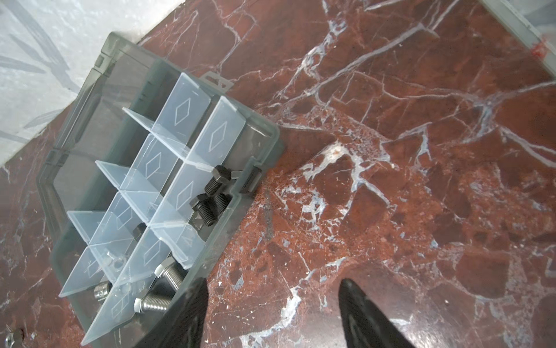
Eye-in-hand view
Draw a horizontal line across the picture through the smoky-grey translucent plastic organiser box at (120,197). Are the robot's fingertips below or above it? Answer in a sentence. The robot's fingertips appear below the smoky-grey translucent plastic organiser box at (120,197) in the picture.
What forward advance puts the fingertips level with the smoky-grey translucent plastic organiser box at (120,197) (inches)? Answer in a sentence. The fingertips would draw level with the smoky-grey translucent plastic organiser box at (120,197) after a forward move of 5.3 inches.
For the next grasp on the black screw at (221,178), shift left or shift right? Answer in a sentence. With the gripper as reference, the black screw at (221,178) sits to the left.
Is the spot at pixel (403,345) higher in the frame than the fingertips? No.
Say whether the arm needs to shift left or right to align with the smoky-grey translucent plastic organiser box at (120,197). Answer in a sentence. For alignment with the smoky-grey translucent plastic organiser box at (120,197), the direction of travel is left.
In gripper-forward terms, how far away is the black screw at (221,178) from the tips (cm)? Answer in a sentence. To be level with the black screw at (221,178), the gripper must still advance 13.6 centimeters.
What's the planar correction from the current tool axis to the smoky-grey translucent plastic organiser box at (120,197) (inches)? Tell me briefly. Go 6.8 inches to the left and 1.5 inches down.
